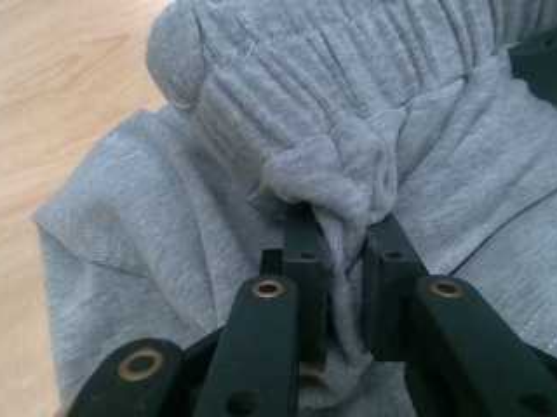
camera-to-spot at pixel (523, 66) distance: 10 cm
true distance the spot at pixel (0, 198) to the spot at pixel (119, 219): 8 cm
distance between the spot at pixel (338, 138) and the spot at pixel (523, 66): 6 cm
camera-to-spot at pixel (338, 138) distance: 9 cm
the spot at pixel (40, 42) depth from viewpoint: 19 cm
